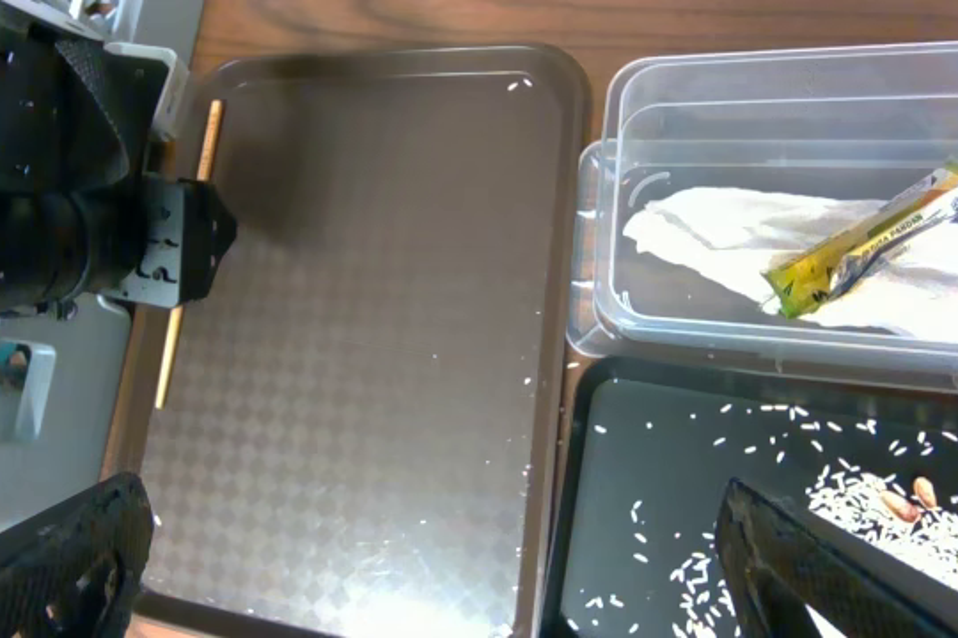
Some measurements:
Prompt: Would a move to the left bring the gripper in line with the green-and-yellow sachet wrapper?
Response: nope

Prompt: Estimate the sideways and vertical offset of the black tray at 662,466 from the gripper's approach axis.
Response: right by 134 millimeters, down by 144 millimeters

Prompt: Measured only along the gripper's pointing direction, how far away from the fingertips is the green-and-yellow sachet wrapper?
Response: 200 millimeters

